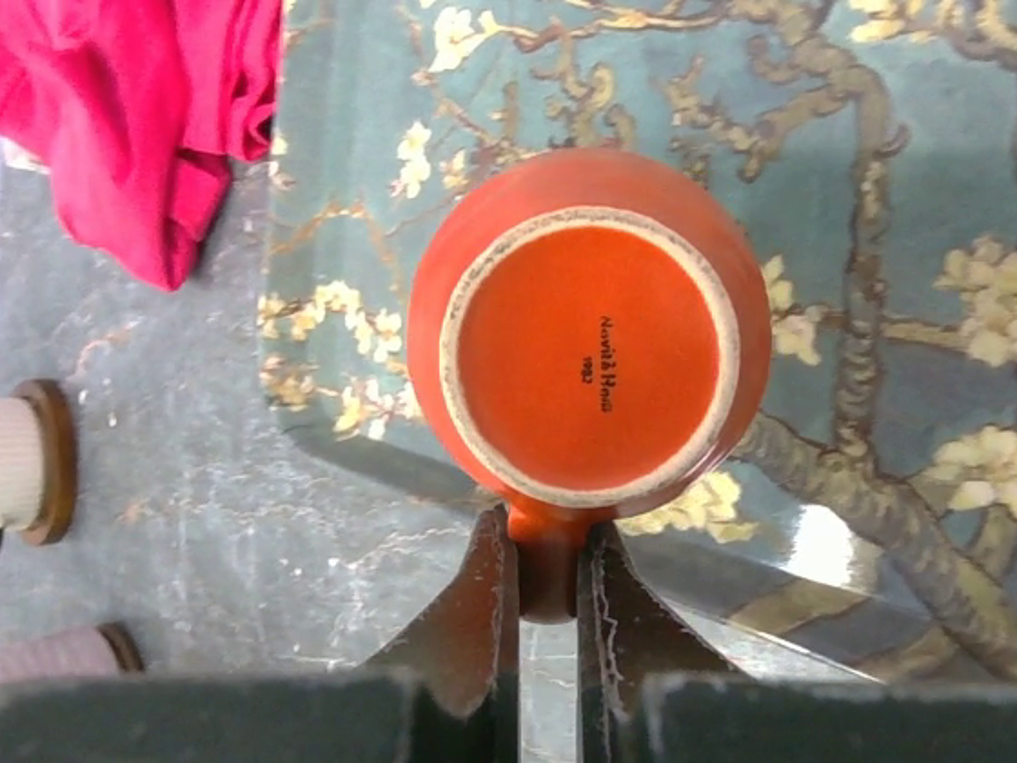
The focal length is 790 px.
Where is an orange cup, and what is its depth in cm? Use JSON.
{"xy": [591, 307], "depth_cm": 9.6}
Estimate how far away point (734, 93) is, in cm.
18.7
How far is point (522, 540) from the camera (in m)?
0.120
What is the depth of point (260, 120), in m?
0.324
